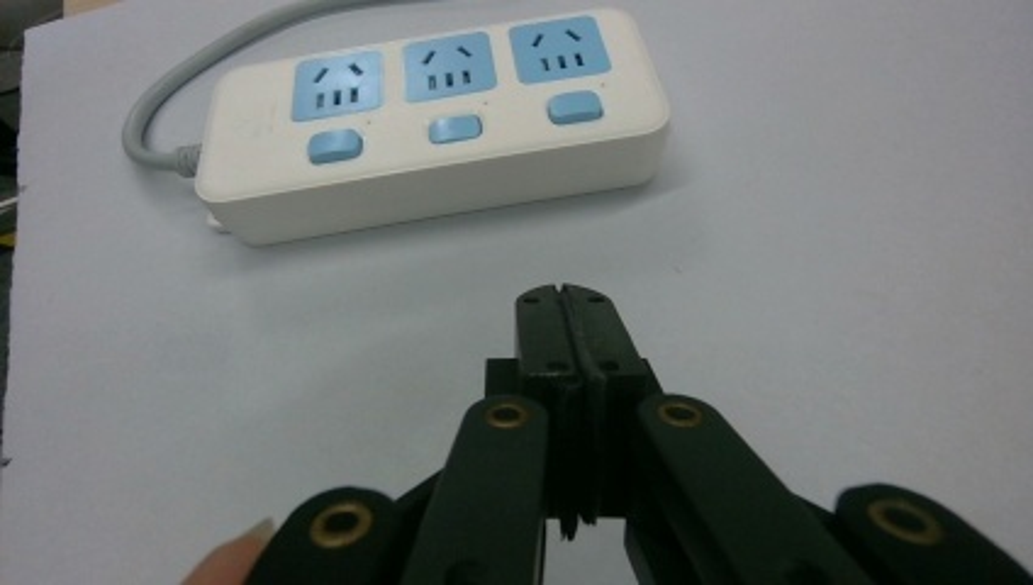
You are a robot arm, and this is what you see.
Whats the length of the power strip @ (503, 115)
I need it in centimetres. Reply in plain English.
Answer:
The physical length of the power strip @ (503, 115) comes to roughly 16.5 cm.
